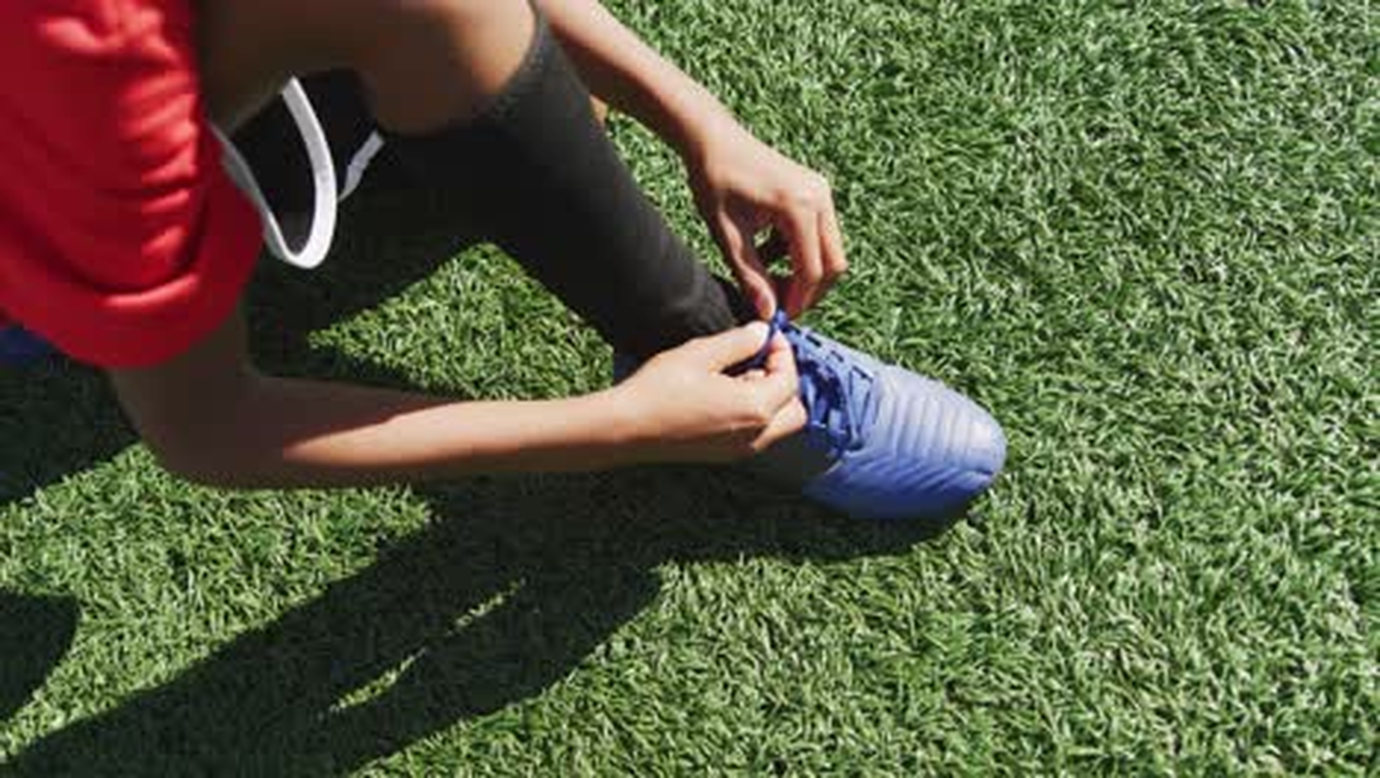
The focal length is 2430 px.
the dark sock located at 573,210 width (real)	9 centimetres.
greater camera distance (the blue soccer cleat located at 880,437, the dark sock located at 573,210)	The blue soccer cleat.
